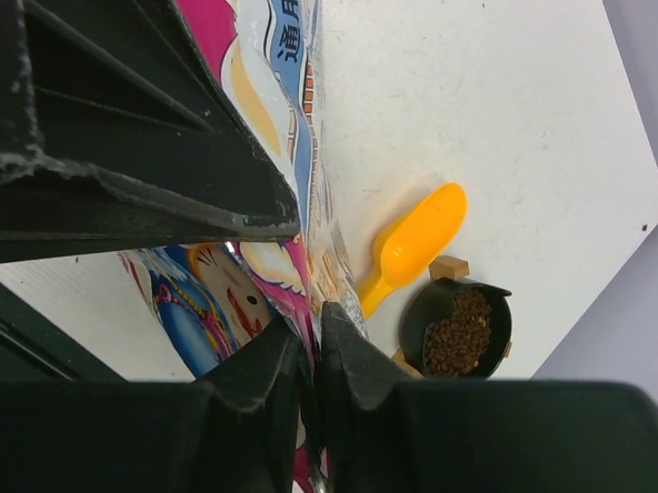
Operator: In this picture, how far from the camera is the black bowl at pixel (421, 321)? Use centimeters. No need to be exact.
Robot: 46
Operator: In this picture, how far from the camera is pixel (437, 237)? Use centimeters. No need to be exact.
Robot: 45
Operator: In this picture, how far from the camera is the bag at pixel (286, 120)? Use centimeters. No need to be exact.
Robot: 14
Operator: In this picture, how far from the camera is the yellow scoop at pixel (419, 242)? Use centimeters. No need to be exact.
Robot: 45
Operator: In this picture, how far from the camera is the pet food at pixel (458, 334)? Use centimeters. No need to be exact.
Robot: 50
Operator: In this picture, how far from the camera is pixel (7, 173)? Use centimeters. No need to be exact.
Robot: 5
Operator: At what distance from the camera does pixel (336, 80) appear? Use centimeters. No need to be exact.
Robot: 42
